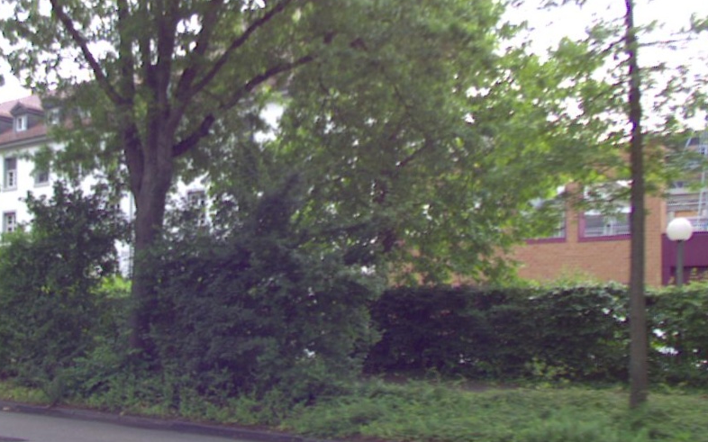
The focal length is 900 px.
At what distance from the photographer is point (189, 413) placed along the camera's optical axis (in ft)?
41.8

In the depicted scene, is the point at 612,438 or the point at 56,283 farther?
the point at 56,283

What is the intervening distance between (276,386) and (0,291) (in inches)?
243

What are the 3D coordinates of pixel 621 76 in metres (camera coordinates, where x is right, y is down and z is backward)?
(3.17, -1.70, -12.00)

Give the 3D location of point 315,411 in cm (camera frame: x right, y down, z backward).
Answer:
(-51, 244, -1182)

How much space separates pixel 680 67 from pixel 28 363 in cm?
1111

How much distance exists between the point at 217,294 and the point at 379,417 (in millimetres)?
3264

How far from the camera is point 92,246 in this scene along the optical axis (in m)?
15.3

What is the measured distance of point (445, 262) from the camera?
23.2m

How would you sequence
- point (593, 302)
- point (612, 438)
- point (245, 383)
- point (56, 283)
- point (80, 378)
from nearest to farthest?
1. point (612, 438)
2. point (245, 383)
3. point (80, 378)
4. point (56, 283)
5. point (593, 302)

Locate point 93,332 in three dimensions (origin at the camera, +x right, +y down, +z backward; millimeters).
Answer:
(-4539, 1883, -15137)

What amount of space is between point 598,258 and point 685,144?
23.4 m

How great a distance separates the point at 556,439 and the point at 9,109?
58331 millimetres

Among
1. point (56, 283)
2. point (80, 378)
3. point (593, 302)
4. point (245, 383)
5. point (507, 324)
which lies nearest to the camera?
point (245, 383)

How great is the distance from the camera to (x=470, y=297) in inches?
794

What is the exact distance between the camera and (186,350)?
45.4ft

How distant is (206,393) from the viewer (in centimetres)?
1307

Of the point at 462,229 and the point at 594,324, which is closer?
the point at 594,324

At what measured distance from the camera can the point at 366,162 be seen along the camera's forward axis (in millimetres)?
24445

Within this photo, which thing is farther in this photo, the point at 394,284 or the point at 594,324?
the point at 594,324

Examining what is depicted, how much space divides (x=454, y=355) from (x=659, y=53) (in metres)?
10.7

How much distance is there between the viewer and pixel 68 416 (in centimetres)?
1267

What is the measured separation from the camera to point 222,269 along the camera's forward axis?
45.8 feet
